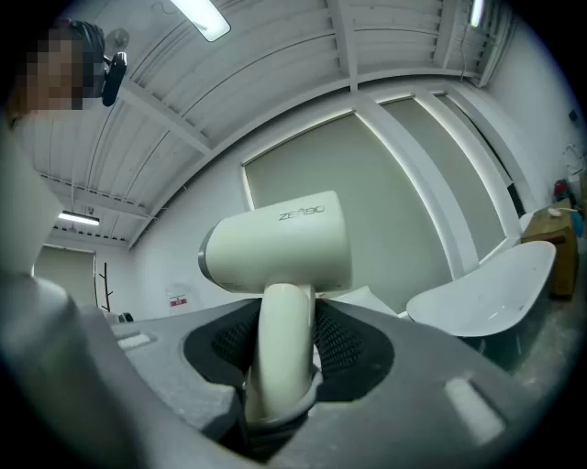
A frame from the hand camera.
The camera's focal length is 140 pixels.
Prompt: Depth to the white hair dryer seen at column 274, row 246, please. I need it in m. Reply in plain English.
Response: In this image, the depth of the white hair dryer seen at column 274, row 246 is roughly 0.092 metres.

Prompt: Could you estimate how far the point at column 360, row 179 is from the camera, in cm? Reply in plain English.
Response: Relative to the camera, the point at column 360, row 179 sits at a depth of 113.4 centimetres.

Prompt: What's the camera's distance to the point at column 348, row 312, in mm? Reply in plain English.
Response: The distance between the lens and the point at column 348, row 312 is 75 millimetres.

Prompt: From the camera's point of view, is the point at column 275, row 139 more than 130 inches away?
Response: No.

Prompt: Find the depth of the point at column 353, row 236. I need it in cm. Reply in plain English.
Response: The point at column 353, row 236 sits 109.0 centimetres from the camera.

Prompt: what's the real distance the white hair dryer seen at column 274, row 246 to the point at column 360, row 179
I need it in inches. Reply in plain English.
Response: The white hair dryer seen at column 274, row 246 and the point at column 360, row 179 sit about 51.8 inches from each other.

